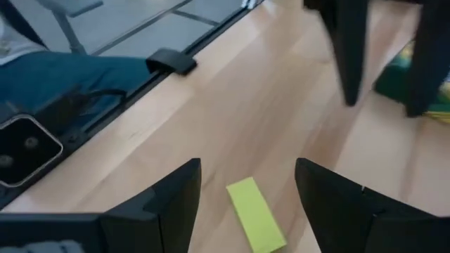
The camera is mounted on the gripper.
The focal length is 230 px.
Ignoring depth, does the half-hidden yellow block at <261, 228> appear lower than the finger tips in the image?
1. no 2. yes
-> 2
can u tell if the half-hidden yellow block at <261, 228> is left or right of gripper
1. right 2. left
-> 1
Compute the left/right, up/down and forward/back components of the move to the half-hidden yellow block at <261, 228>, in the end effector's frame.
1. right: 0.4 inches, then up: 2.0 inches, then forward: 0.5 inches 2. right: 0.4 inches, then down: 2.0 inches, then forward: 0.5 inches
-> 2
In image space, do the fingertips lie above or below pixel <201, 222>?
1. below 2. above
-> 2
